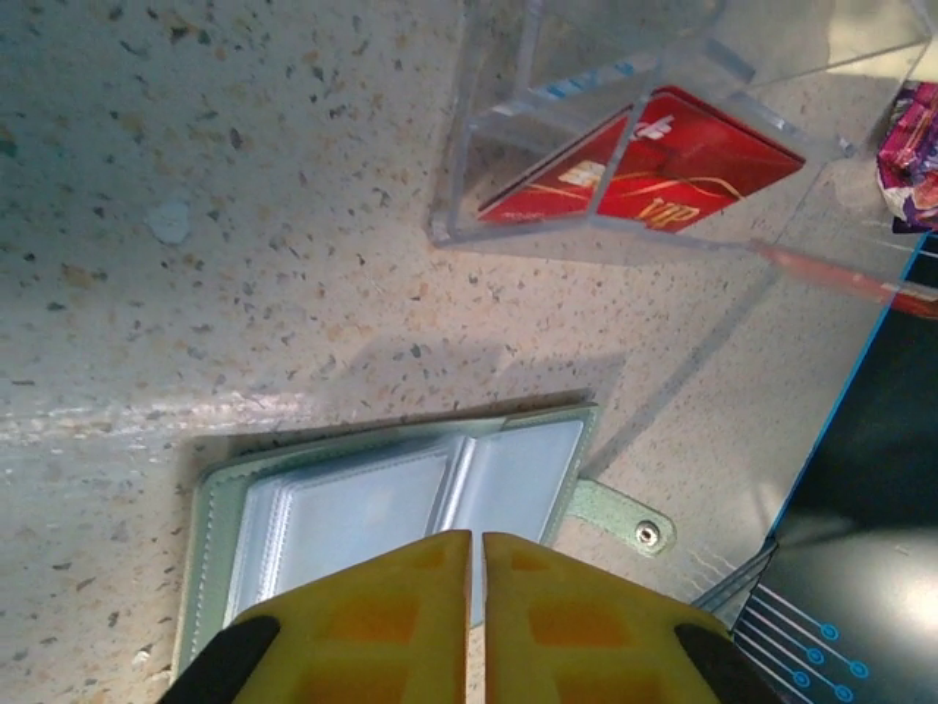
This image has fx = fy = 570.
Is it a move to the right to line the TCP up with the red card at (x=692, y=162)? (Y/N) Y
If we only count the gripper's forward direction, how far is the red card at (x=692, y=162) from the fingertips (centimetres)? 8.0 cm
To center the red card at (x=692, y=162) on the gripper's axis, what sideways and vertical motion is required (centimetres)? right by 5.3 cm, then up by 5.1 cm
